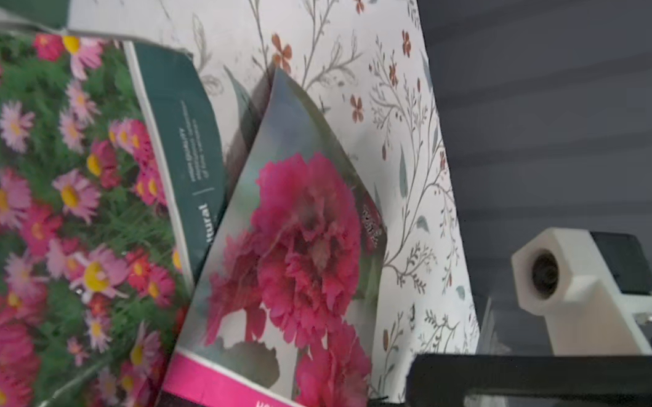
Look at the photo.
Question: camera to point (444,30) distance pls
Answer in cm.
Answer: Approximately 37.5cm

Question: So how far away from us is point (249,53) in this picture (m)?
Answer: Approximately 0.150m

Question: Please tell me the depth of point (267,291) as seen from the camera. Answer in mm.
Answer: Approximately 137mm

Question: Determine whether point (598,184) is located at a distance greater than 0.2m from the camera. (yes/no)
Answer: Yes

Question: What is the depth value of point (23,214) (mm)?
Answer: Approximately 83mm

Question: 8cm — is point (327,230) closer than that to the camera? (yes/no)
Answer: No

